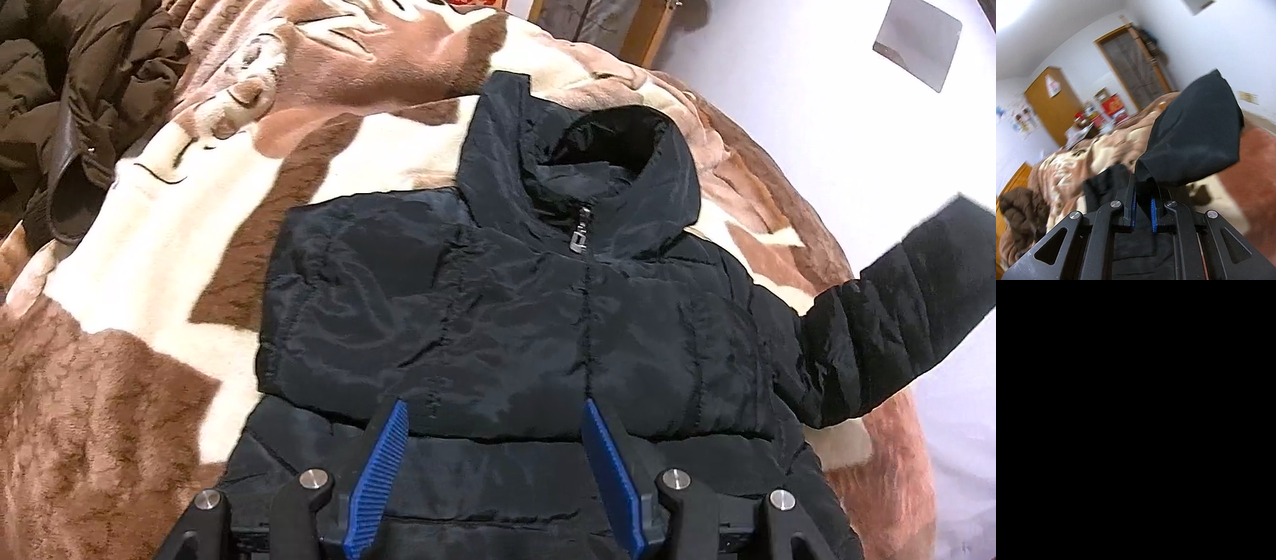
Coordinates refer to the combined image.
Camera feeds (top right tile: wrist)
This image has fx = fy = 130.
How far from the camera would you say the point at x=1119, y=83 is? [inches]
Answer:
103.0 in
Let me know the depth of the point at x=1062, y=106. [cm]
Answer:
213.7 cm
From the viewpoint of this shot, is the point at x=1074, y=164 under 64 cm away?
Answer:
no
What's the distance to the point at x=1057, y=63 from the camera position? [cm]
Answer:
223.6 cm
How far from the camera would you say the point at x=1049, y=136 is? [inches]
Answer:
90.9 in
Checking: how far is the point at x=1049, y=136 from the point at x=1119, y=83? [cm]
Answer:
182.1 cm
